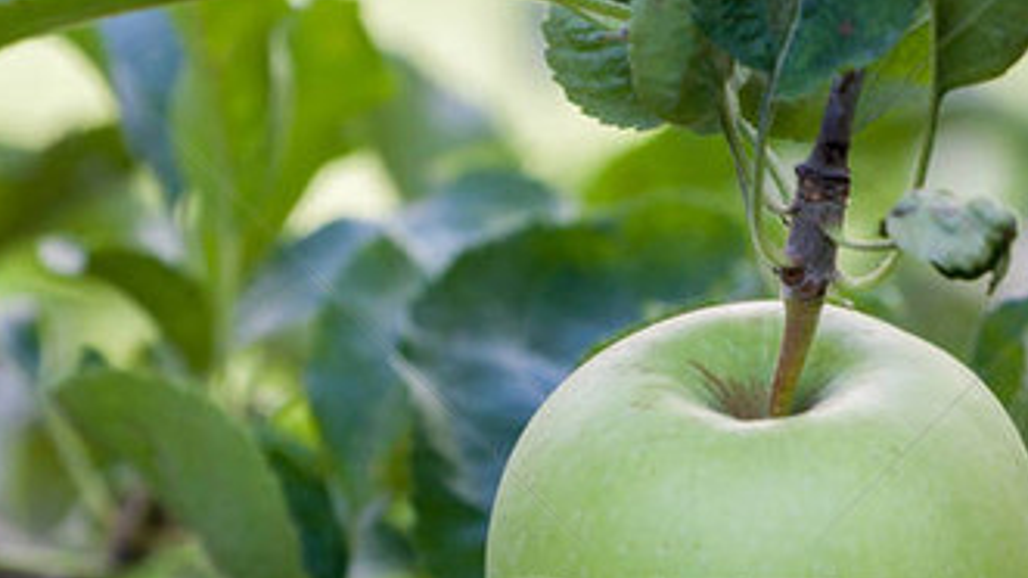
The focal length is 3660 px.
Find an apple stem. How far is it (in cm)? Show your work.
Location: (815, 237)
Opposite edges: (781, 417), (846, 73)
Apparent size = √((846 − 781)² + (417 − 73)²) = 350 px
True size ≈ 4.1 cm
Depth = focal length × true size / apparent size = 3660 × 4.1 / 350 = 42.9 cm
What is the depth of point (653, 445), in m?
0.428
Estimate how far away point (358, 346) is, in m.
0.588
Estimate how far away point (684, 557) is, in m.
0.423
